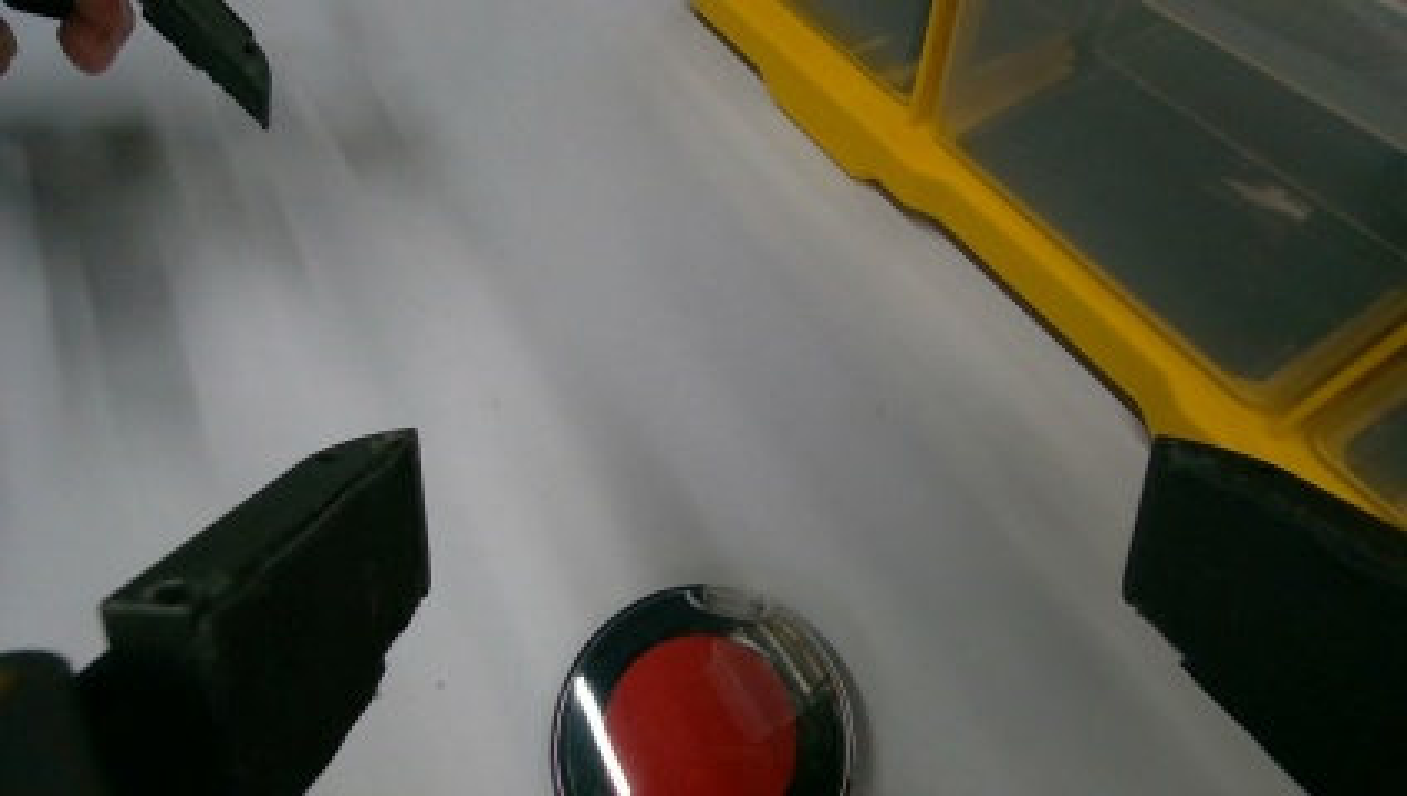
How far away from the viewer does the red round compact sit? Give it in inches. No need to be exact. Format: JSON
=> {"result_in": 6}
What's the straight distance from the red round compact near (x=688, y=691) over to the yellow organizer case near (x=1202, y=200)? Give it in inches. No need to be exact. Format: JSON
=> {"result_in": 6}
